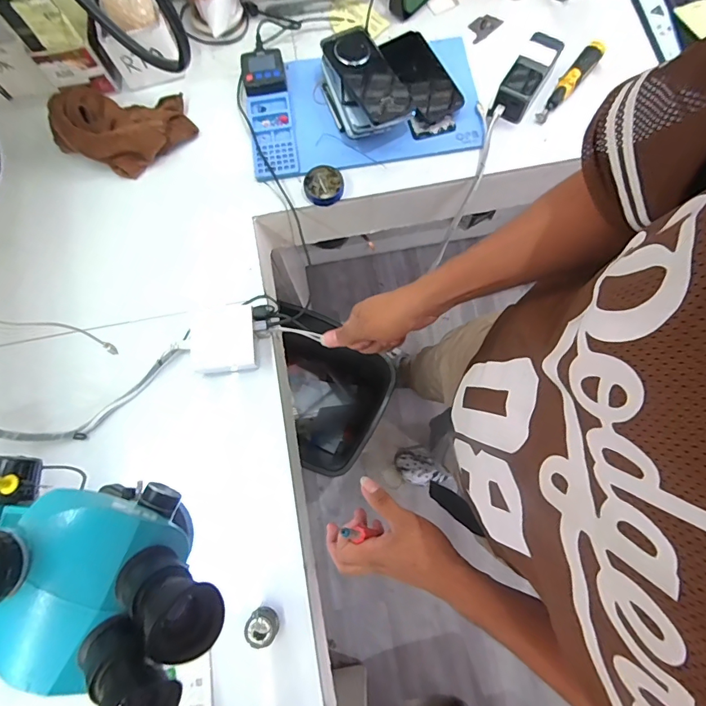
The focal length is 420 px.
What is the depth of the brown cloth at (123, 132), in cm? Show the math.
Opposite edges: (48, 121), (198, 133)
Physical size across the view ≈ 24.2 cm
Size in pixels = √((198 − 48)² + (133 − 121)²) = 150 px
Distance from the camera = focal length × physical size / size in pixels = 420 × 24.2 / 150 = 67.8 cm
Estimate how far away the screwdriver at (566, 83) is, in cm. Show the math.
Opposite edges: (602, 42), (536, 123)
Physical size across the view ≈ 17.4 cm
Size in pixels = √((602 − 536)² + (123 − 42)²) = 104 px
Distance from the camera = focal length × physical size / size in pixels = 420 × 17.4 / 104 = 70.3 cm
